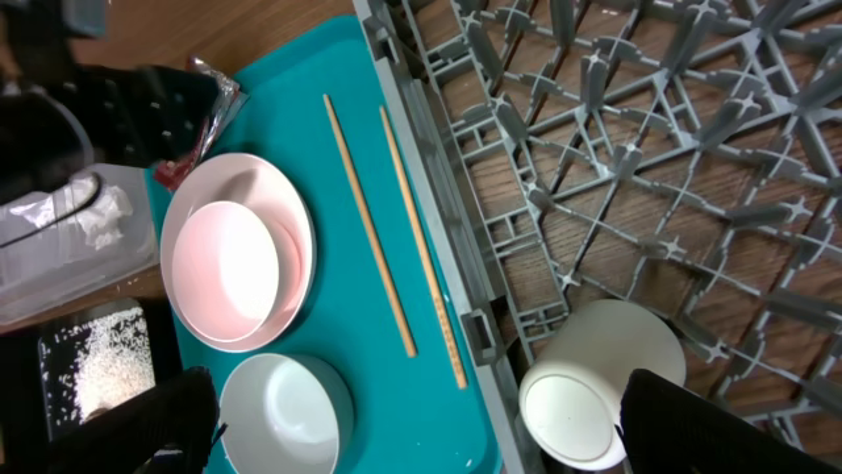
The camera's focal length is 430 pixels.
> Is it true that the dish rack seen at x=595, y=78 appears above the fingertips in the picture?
Yes.
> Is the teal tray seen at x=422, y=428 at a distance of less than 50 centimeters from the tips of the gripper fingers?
Yes.
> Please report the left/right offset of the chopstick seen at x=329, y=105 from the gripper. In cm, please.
It comes to 8.1 centimeters left.
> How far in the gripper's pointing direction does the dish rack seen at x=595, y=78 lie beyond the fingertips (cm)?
17.8 centimeters or so.
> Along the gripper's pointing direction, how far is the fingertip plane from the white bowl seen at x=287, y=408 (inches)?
About 8.6 inches along the axis.
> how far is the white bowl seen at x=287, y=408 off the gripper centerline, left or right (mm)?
For the white bowl seen at x=287, y=408: 122 millimeters left.
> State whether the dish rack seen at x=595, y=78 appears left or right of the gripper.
Right, no doubt.
